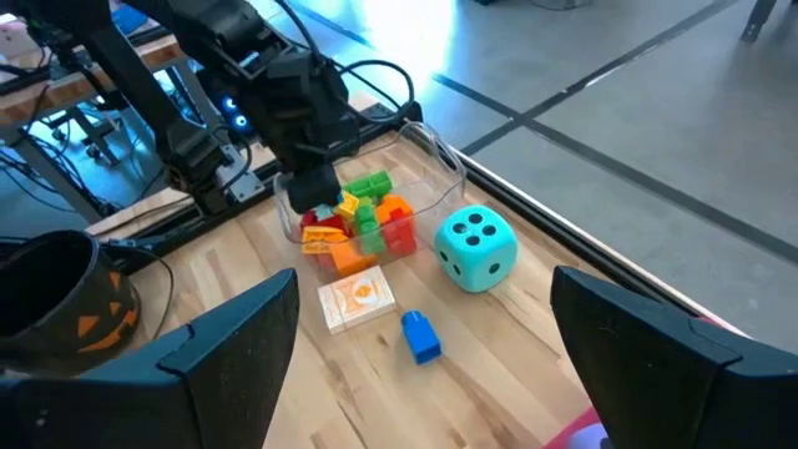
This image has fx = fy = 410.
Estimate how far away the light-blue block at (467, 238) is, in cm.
53.5
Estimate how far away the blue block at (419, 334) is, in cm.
47.1
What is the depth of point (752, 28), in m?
2.37
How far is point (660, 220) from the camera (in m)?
1.63
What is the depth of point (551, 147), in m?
2.04
